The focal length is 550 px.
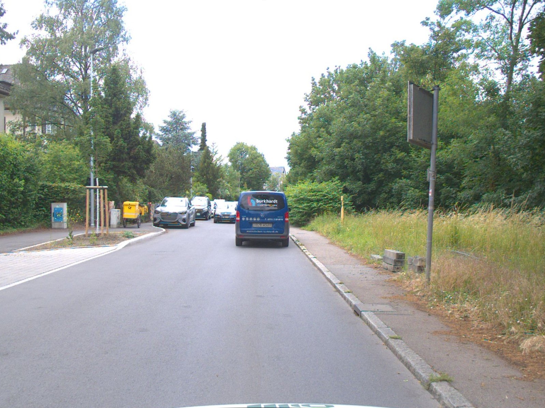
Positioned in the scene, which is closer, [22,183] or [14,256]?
[14,256]

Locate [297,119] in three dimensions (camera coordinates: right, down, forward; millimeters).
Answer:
(3015, -9956, 67522)

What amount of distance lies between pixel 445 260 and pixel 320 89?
58.6 m

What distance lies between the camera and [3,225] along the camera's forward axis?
22.4m

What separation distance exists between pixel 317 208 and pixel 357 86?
12.0 meters

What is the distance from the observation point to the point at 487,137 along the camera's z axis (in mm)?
23250

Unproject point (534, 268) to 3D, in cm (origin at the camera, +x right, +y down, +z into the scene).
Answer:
(342, 80, 725)

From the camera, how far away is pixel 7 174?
2118cm

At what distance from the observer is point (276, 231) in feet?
59.2

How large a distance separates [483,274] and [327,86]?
57.7 metres

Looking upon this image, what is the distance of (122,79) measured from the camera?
30.7 meters

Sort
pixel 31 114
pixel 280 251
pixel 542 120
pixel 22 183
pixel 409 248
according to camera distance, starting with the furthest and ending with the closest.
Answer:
pixel 31 114 → pixel 22 183 → pixel 542 120 → pixel 280 251 → pixel 409 248

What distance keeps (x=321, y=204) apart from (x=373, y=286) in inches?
851

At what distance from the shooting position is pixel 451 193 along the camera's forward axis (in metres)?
28.1

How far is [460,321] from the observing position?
692cm

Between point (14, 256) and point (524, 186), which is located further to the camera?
point (524, 186)

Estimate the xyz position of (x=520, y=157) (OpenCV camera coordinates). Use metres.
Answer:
(8.98, -1.61, 20.05)

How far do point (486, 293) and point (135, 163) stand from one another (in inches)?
978

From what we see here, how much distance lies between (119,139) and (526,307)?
25104 mm

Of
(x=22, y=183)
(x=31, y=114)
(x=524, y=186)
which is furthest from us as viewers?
(x=31, y=114)

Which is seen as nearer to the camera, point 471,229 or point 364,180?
point 471,229

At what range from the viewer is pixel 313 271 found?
1239 centimetres

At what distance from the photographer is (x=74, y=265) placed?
1294 cm
